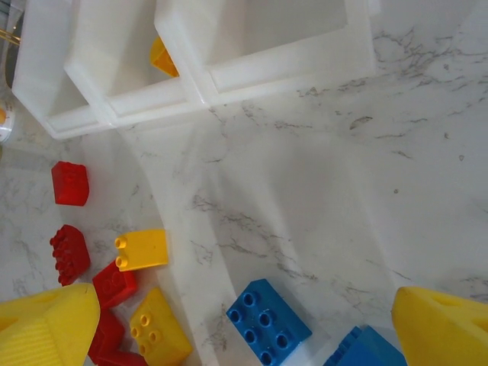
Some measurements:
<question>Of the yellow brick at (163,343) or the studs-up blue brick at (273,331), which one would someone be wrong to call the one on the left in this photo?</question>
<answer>the studs-up blue brick</answer>
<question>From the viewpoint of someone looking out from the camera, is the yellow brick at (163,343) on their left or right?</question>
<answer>left</answer>
